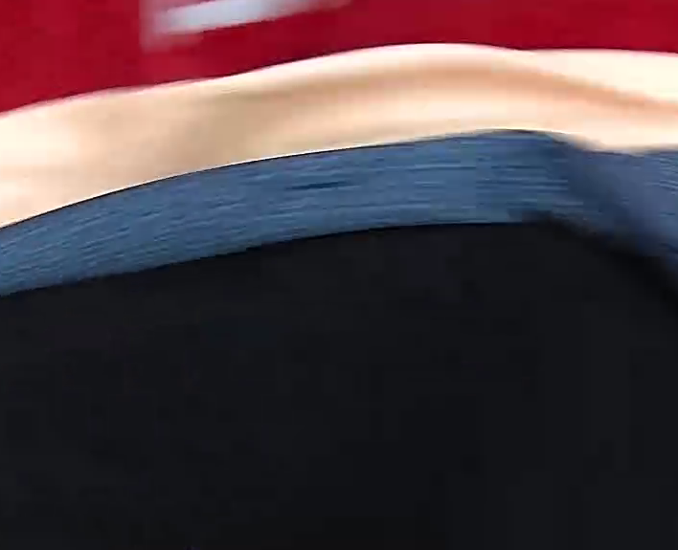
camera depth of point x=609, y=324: 174 millimetres
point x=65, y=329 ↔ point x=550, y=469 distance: 167 millimetres
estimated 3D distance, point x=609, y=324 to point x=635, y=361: 14 millimetres
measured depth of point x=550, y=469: 156 millimetres
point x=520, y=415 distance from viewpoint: 165 millimetres
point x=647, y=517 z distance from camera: 143 millimetres
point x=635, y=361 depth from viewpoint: 167 millimetres
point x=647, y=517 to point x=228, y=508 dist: 124 millimetres
